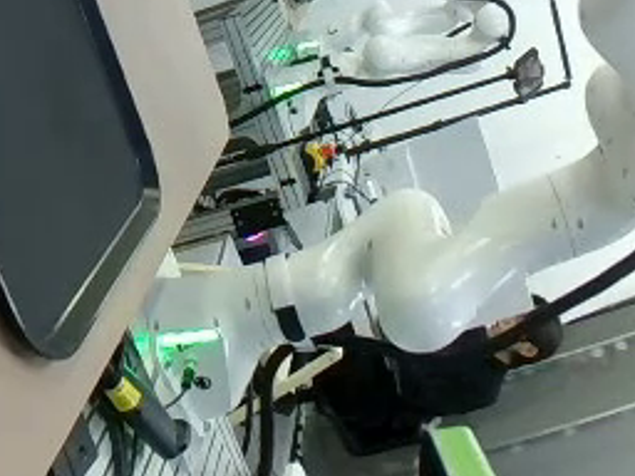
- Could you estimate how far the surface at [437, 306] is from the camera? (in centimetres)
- Approximately 99.1 cm.
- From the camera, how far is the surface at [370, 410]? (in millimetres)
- Approximately 3149 mm.
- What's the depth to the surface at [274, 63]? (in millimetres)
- Approximately 2679 mm.
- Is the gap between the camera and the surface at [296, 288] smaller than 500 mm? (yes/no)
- No.
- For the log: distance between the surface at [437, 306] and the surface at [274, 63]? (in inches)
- Approximately 71.3 in.
